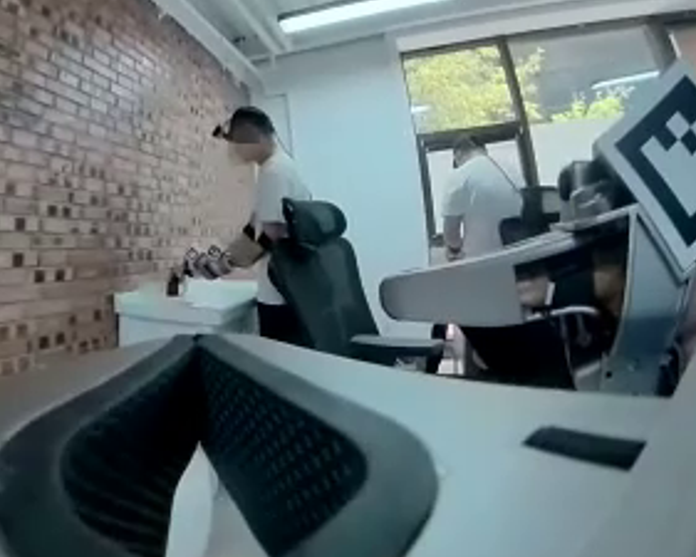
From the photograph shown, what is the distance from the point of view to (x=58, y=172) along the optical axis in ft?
3.594

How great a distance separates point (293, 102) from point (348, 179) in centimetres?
89.5

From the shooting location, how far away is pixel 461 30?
309.2cm

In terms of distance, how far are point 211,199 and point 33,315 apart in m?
1.598

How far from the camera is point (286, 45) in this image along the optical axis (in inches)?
114.52

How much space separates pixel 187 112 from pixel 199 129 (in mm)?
195

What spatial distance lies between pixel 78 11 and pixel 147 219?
1118 millimetres

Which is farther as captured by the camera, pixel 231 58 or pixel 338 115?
pixel 338 115

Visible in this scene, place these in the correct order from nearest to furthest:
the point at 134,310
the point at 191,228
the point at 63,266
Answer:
the point at 63,266, the point at 134,310, the point at 191,228

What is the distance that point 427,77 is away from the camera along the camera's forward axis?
3.364 meters

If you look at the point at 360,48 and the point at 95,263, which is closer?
the point at 95,263

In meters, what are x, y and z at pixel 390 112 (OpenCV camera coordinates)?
(0.438, -1.405, 3.212)

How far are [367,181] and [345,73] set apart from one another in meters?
1.030

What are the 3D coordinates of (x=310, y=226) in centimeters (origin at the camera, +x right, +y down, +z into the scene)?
(-13.8, -19.7, 148.2)

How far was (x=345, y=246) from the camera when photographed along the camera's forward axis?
172.8 centimetres

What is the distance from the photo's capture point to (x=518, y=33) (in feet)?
10.589

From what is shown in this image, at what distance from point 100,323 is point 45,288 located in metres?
0.362

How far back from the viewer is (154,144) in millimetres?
1737

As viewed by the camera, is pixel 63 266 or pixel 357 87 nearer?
pixel 63 266

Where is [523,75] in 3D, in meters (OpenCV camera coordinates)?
(1.771, -1.708, 3.303)

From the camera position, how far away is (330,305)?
147.2cm

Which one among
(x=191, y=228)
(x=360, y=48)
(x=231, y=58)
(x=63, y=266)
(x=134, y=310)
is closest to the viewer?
(x=63, y=266)

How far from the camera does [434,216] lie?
353.4cm
